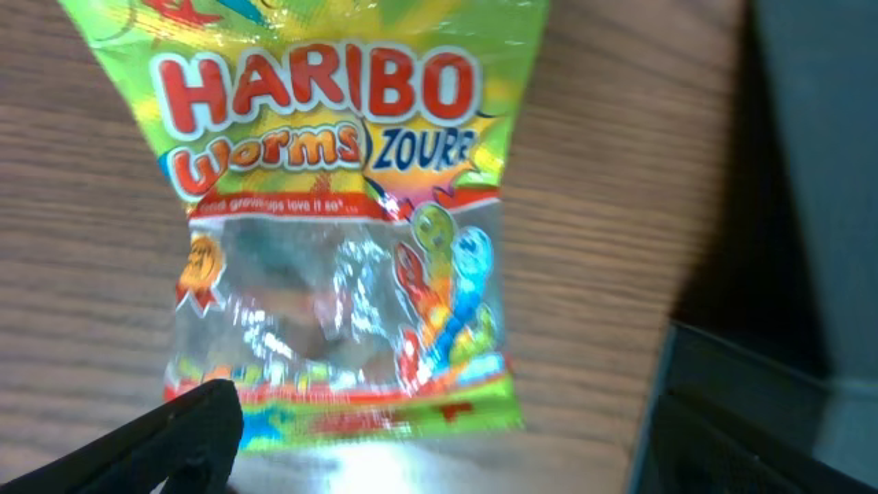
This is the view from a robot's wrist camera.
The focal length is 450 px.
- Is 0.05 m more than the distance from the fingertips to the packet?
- no
